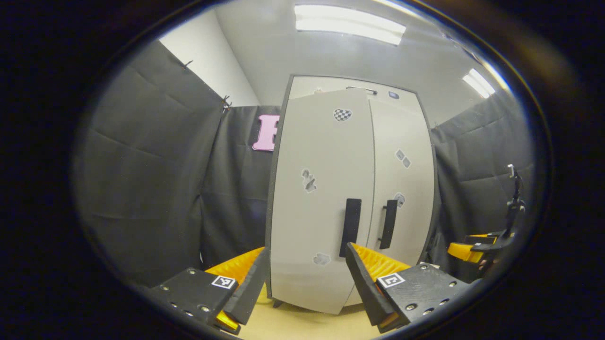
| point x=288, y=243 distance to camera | 38 centimetres |
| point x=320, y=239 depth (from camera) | 37 centimetres |
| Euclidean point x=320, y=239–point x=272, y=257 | 16 centimetres |
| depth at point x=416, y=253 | 33 centimetres |
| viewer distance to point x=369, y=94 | 45 centimetres |
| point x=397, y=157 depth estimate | 39 centimetres |
